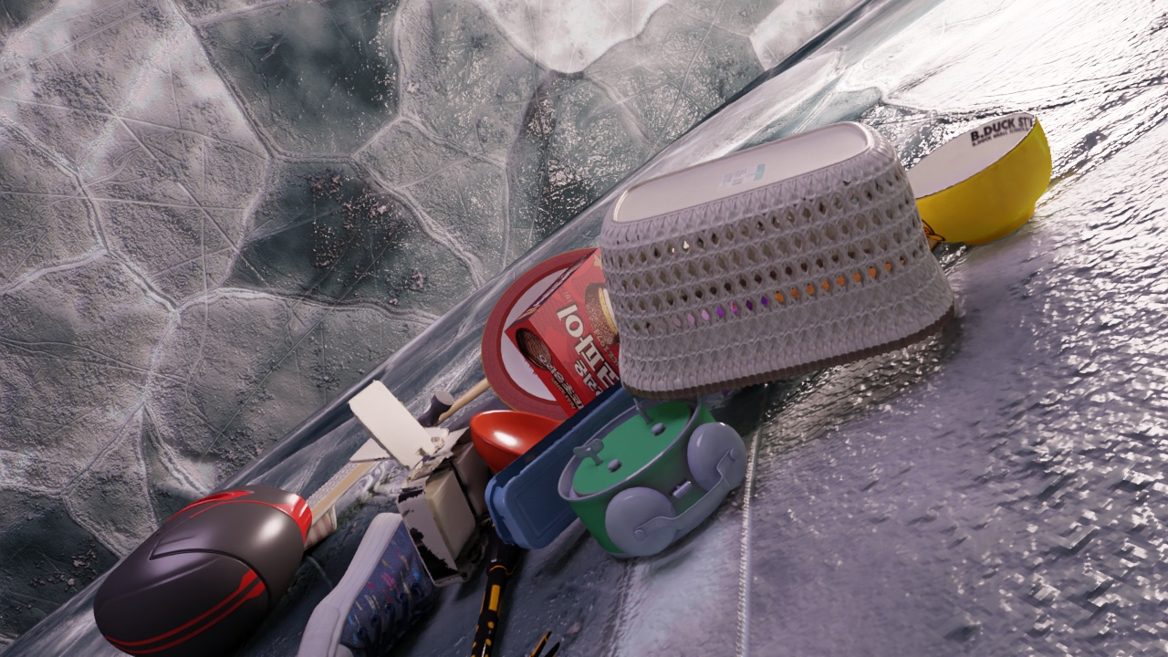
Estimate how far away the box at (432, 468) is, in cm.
76.1
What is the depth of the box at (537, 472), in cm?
69.3
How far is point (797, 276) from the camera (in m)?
0.539
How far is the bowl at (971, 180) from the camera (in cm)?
66.0
